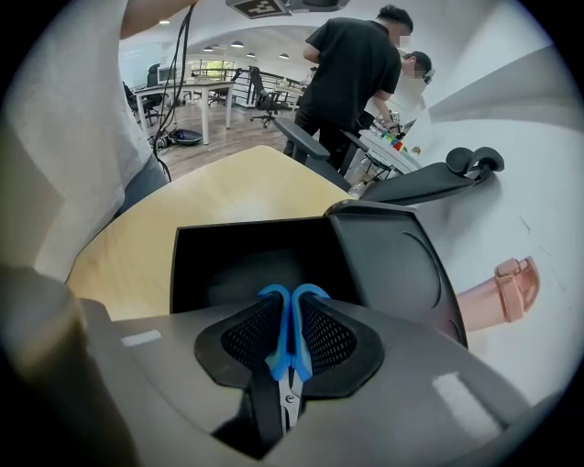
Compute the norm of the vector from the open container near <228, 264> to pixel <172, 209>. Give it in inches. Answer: 4.3 in
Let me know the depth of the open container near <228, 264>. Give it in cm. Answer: 14.0 cm
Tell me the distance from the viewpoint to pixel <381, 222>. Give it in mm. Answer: 126 mm
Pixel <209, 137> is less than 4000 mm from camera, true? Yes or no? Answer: yes
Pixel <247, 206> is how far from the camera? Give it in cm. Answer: 18.1 cm
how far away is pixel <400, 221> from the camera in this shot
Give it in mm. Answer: 137 mm
